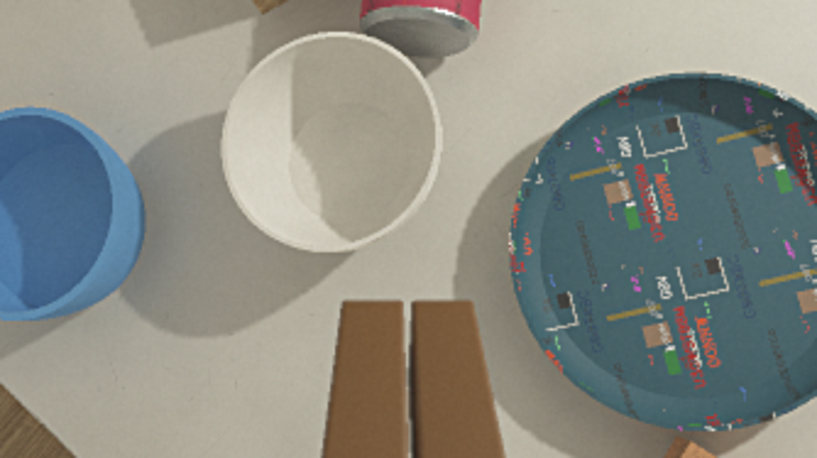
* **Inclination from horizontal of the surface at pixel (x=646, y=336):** 0 degrees
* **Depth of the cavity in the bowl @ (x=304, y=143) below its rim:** 5.0 centimetres
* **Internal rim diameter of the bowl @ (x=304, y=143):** 11.4 centimetres
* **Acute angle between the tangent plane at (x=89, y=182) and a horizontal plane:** 0 degrees
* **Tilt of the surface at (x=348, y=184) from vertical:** 90 degrees
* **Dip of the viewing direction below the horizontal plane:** 77 degrees
